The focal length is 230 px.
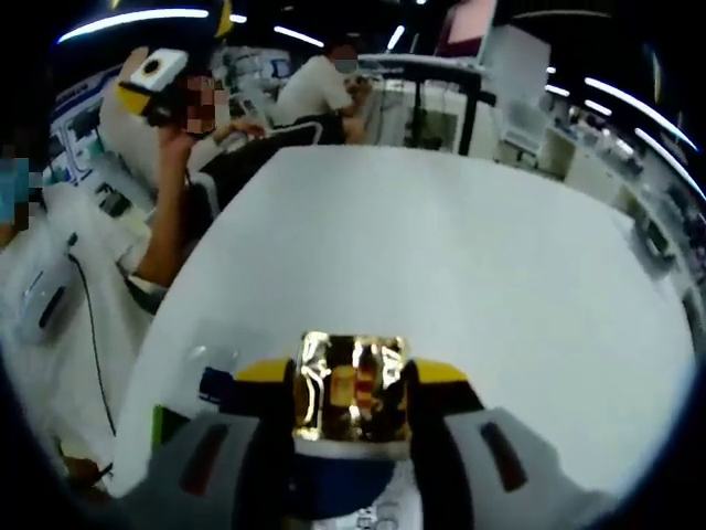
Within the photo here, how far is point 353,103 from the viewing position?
121.8 centimetres

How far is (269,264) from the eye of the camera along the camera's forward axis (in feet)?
0.58

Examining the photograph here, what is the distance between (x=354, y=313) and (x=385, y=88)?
1.67 meters

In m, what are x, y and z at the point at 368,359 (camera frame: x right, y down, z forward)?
(0.008, 0.047, 0.105)

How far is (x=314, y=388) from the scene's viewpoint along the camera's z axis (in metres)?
0.10

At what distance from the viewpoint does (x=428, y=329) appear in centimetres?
13.9

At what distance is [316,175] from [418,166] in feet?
0.49

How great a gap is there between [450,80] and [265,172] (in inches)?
19.43

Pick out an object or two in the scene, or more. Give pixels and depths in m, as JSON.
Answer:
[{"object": "gold-capped bottle", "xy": [353, 395], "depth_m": 0.094}, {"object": "seated person", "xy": [320, 88], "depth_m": 1.119}]

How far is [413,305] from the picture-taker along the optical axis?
15.2 cm

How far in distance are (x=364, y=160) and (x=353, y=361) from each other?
0.948 ft

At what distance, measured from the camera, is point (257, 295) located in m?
0.16

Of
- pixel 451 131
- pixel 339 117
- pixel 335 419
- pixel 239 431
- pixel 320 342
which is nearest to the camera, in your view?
pixel 239 431

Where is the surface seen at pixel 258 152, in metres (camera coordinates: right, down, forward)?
(-0.344, -0.407, 0.741)

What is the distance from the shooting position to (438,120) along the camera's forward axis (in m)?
1.44

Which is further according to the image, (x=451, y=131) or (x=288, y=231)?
(x=451, y=131)

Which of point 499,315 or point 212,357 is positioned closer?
point 212,357

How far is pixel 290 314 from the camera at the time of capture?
0.15 metres
